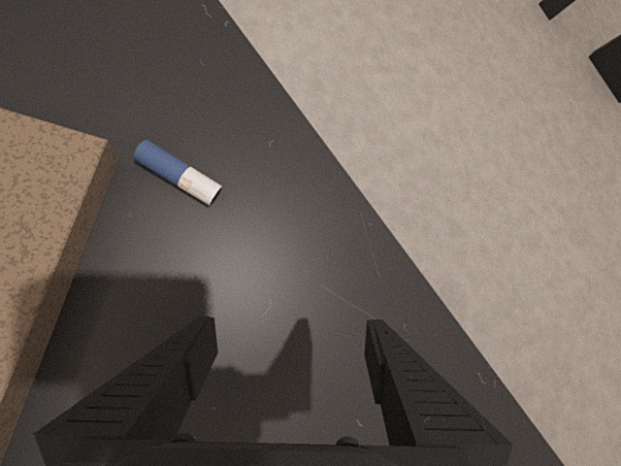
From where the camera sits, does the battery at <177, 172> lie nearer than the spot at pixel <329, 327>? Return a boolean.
True
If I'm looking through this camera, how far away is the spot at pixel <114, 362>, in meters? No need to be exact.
The depth is 0.15m.
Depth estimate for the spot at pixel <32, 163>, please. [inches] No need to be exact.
5in or so.
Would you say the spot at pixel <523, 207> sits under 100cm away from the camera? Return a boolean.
False
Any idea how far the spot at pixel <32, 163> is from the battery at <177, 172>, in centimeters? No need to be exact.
6cm or so.
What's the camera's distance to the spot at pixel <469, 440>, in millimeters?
It's roughly 67mm from the lens.
